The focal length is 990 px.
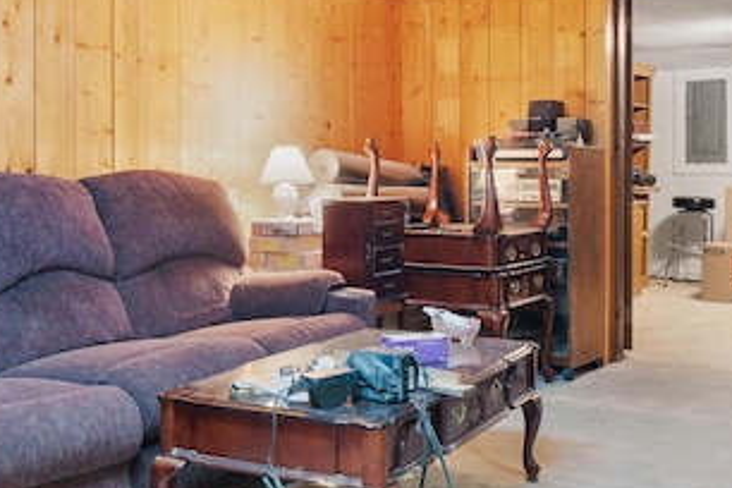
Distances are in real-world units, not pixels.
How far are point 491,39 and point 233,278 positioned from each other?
8.19 feet

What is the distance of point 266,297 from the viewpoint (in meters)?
3.96

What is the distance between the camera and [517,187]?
5.43 m

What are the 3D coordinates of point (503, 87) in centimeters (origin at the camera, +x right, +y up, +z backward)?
(81, 93, -578)

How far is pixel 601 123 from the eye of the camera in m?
5.47

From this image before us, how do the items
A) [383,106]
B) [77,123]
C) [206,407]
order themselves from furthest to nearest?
1. [383,106]
2. [77,123]
3. [206,407]

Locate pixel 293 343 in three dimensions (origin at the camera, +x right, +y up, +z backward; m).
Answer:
(-0.25, -0.34, -3.51)

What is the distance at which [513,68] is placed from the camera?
225 inches

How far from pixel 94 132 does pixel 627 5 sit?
3106 millimetres

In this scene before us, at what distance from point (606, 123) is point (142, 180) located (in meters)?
2.74

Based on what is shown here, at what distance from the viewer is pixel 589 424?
4239mm

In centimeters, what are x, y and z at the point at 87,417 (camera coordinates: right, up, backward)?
(-72, -45, -262)

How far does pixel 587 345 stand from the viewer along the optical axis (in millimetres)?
5276

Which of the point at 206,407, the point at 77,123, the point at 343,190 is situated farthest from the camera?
the point at 343,190

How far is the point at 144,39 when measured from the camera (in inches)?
169

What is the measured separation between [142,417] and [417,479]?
107 centimetres

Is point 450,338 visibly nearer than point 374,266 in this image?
Yes

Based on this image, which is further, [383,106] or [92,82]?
[383,106]

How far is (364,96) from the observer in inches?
228

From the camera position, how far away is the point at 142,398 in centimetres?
288

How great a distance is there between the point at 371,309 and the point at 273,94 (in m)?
1.52

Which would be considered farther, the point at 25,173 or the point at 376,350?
the point at 25,173

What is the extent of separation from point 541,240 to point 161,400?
284 centimetres
